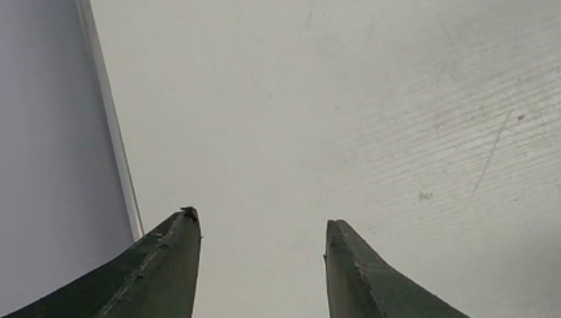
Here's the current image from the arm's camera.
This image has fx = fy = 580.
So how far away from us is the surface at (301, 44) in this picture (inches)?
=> 15.5
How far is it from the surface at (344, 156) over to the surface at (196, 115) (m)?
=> 0.125
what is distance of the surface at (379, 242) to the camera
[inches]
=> 14.3
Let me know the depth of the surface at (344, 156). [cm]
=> 37.7
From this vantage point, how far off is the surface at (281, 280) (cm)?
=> 39.8
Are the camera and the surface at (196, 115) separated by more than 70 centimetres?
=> No
